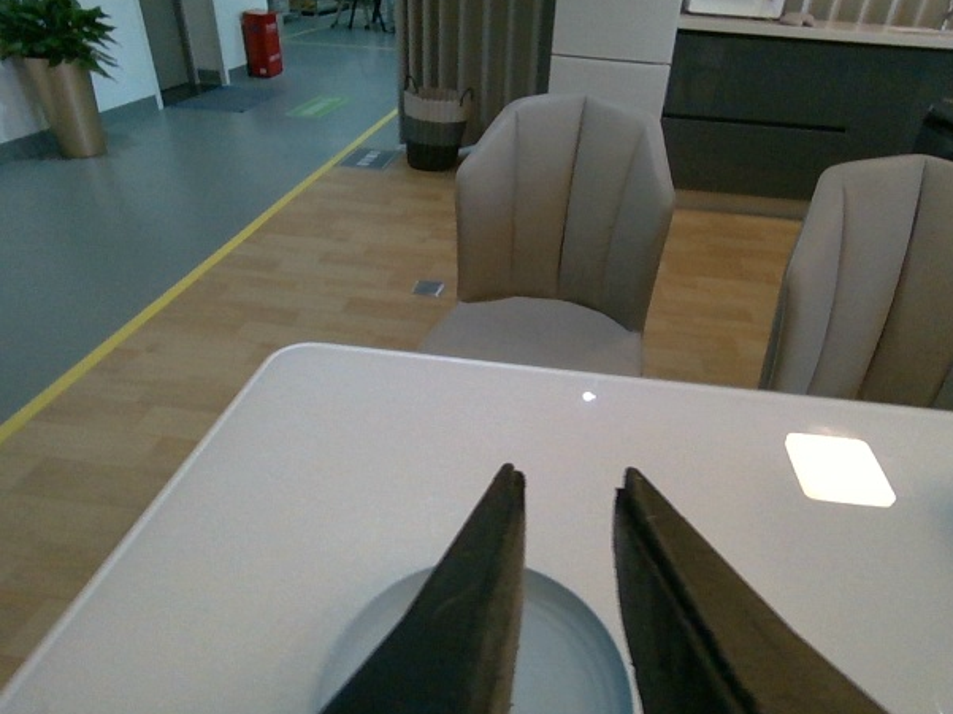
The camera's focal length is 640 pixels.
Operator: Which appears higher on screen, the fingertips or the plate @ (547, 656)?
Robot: the fingertips
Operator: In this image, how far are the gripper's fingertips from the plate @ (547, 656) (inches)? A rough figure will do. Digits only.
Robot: 15
